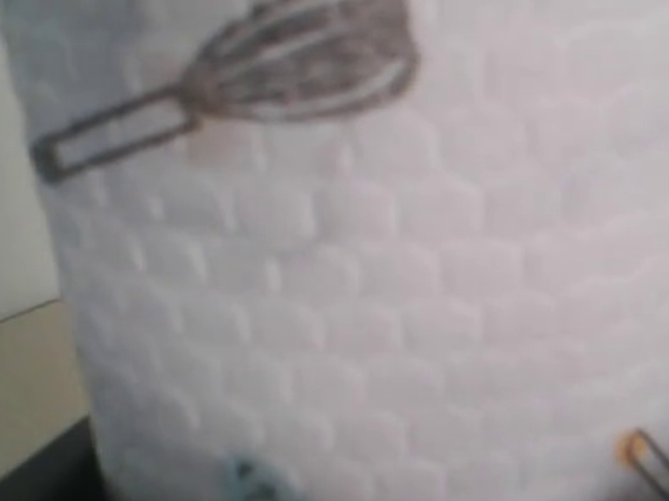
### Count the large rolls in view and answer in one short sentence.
There is one large roll in view.

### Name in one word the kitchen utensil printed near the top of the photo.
Whisk

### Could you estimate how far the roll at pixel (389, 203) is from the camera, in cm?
It's 6.1 cm away.

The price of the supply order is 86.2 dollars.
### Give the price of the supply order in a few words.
86.2 dollars

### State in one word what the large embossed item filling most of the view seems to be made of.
Paper

